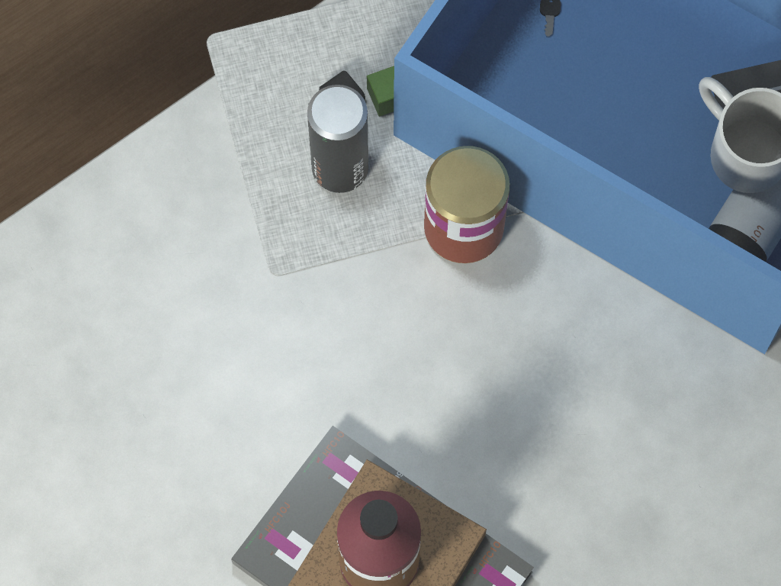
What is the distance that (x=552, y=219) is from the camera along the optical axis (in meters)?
2.062

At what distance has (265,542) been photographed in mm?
1968

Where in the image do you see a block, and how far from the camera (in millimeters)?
[382,90], 2095 millimeters

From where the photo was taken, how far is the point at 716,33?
7.039ft

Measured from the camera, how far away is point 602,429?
79.62 inches

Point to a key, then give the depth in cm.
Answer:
[550,14], 214.8 cm

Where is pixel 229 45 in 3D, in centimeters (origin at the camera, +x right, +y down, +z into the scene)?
(-15.3, -23.6, 214.4)

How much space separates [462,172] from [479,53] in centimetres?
19.8

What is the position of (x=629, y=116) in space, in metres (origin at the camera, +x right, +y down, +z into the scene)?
(0.225, -0.166, 2.117)

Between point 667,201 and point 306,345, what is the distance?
0.361m

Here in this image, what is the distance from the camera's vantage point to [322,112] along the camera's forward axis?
197.5 cm

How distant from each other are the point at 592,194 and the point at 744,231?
157mm

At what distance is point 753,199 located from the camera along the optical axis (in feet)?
6.648

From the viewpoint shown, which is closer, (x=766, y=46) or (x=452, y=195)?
(x=452, y=195)

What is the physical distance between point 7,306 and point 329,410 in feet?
1.025

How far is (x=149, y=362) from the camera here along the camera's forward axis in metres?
2.042

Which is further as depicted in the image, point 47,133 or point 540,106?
point 47,133

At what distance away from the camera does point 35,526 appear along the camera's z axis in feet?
6.535

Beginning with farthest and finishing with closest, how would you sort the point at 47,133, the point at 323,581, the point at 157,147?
the point at 47,133, the point at 157,147, the point at 323,581
